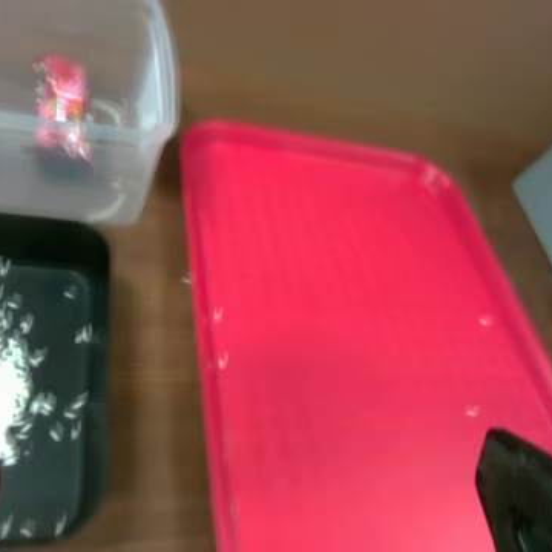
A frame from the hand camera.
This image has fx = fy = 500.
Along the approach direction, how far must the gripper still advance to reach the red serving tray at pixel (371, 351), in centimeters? 24 centimeters.
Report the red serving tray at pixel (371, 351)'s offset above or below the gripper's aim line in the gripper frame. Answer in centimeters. 14 centimeters down.
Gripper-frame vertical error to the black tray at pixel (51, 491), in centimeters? 14 centimeters down.
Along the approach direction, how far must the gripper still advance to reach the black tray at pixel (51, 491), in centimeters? 11 centimeters.
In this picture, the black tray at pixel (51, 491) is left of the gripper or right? Left.
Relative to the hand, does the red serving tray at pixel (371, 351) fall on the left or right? Right.
